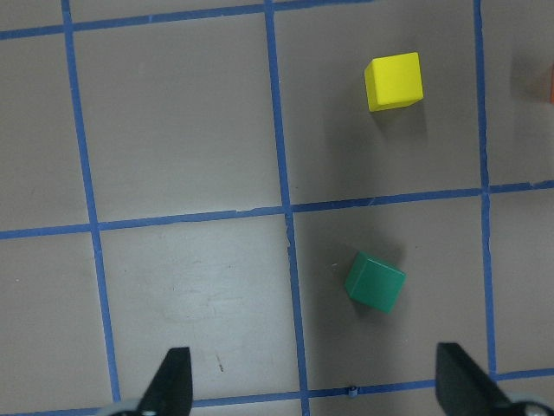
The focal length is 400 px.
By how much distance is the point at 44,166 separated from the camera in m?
0.490

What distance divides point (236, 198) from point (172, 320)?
0.175 metres

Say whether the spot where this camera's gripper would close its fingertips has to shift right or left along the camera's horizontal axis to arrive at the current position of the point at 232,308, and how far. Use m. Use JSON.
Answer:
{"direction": "left", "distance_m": 0.071}

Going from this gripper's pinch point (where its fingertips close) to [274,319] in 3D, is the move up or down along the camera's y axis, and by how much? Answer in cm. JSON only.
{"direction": "down", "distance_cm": 8.0}

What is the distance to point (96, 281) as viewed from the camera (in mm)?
502

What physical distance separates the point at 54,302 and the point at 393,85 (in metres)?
0.480

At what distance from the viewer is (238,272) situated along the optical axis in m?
0.499

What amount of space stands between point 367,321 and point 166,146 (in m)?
0.329

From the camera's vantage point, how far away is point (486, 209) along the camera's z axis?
0.490 m

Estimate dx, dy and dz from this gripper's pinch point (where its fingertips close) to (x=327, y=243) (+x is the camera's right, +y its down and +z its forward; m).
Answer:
(0.047, -0.015, 0.335)

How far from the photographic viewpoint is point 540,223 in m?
0.491

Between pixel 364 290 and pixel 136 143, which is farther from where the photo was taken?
pixel 136 143

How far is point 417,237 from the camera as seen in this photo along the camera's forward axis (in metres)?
0.494

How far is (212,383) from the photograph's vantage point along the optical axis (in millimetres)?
513

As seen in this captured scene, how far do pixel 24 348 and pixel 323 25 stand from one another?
547 mm

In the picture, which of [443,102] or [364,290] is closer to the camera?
[364,290]

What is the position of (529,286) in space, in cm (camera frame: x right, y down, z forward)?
(31.1, 9.5, 49.8)

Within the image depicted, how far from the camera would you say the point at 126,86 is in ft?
1.576

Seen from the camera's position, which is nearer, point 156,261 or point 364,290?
point 364,290

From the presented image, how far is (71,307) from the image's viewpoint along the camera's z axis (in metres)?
0.505

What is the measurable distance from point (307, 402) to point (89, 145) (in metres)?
0.421

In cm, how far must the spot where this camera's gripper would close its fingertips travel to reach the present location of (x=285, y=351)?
36.8

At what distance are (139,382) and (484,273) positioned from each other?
17.93 inches

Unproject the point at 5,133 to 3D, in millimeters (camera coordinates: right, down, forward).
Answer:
(-333, -93, 486)

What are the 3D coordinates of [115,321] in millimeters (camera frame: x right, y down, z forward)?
(-207, 142, 506)
